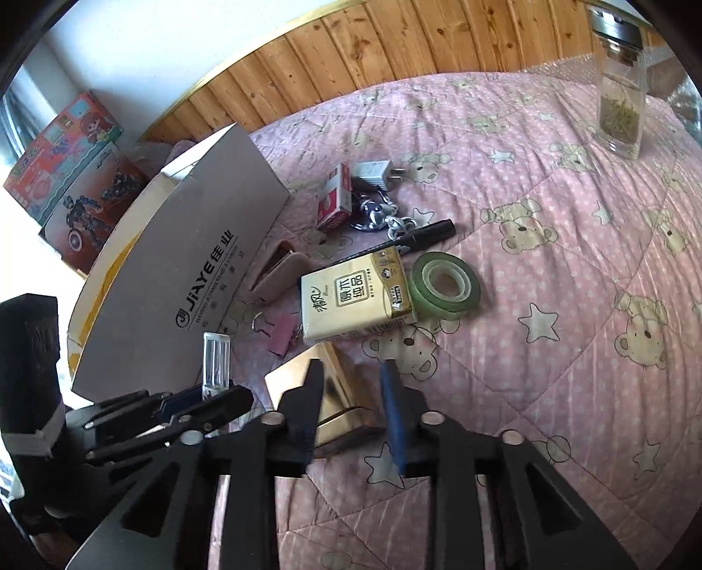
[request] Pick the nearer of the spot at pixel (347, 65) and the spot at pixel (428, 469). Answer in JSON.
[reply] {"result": "spot at pixel (428, 469)"}
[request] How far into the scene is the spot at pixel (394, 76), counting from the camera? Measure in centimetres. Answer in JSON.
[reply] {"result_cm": 42.0}
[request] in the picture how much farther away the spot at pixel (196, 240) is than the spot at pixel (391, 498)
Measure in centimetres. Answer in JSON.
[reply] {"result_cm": 8.9}
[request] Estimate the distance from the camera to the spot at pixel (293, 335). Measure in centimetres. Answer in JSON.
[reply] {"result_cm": 19.7}
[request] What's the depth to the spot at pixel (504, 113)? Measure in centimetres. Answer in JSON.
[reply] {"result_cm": 25.7}
